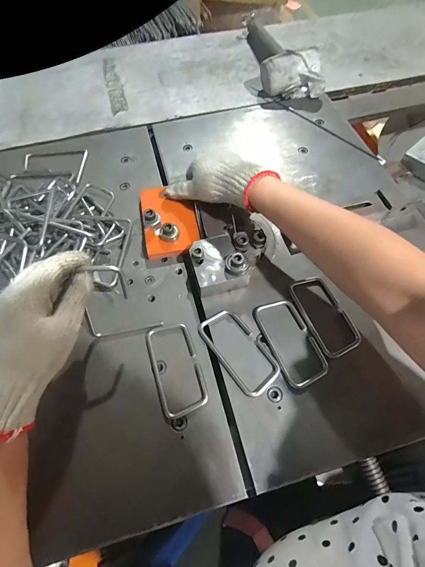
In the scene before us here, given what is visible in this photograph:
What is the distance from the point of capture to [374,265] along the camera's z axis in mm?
293

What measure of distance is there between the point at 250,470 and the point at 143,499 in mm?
108

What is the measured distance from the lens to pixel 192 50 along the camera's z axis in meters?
0.72

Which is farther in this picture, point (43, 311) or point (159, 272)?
point (159, 272)

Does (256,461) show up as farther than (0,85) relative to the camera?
No

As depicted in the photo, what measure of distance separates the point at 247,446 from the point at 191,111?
590 mm

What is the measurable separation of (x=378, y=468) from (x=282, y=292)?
1.015 ft

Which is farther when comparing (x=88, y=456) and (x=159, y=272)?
(x=159, y=272)

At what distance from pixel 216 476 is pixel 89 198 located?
0.41 metres

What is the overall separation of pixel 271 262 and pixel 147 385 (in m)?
0.23

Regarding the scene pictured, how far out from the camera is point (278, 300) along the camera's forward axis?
1.302 feet

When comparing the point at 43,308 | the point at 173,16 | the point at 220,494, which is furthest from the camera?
the point at 173,16

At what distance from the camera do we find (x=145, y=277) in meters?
0.42

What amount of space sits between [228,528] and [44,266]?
0.49m

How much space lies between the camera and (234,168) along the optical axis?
1.266 ft

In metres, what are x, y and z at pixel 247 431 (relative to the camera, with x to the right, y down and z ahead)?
(0.037, 0.155, 0.325)

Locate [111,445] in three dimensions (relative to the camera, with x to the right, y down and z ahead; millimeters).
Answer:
(-105, 167, 321)

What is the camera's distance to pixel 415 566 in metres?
0.20

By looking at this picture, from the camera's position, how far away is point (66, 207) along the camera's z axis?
45.1cm

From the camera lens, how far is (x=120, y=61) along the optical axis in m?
0.70

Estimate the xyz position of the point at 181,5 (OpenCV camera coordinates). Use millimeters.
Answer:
(-137, -1223, 1363)

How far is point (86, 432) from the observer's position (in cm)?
32.7

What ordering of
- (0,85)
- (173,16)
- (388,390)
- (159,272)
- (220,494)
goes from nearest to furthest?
(220,494)
(388,390)
(159,272)
(0,85)
(173,16)
